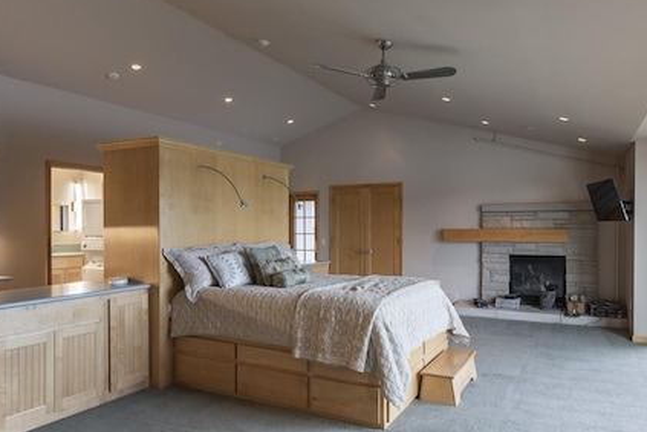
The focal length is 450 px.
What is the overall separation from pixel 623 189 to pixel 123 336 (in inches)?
255

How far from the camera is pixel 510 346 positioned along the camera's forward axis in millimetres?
4942

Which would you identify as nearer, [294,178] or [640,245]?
[640,245]

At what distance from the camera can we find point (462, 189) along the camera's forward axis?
23.8 feet

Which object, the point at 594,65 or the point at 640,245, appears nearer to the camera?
the point at 594,65

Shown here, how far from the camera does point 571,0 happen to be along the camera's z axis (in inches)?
95.2

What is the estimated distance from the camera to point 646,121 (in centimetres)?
432

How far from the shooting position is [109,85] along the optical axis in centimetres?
584

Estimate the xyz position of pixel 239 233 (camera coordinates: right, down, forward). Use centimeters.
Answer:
(-84, 19, 482)

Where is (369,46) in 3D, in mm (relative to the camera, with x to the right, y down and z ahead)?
(436, -1530, 4158)

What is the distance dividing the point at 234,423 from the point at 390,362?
3.95 ft

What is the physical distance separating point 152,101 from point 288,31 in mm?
2896

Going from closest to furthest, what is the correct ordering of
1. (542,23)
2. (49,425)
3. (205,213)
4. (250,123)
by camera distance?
(542,23), (49,425), (205,213), (250,123)

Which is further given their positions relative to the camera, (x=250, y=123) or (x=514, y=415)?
(x=250, y=123)

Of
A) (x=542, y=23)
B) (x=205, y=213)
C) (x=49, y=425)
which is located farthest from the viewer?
(x=205, y=213)

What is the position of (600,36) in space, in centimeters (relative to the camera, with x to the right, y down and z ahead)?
(177, -115, 274)

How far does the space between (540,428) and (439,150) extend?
5.24 m

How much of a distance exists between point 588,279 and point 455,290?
79.8 inches

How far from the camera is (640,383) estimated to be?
3633mm

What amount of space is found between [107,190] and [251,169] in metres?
1.34

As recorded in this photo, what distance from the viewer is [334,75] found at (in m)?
5.85

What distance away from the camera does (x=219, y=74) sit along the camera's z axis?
6076 millimetres

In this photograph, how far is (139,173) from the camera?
4.16 m
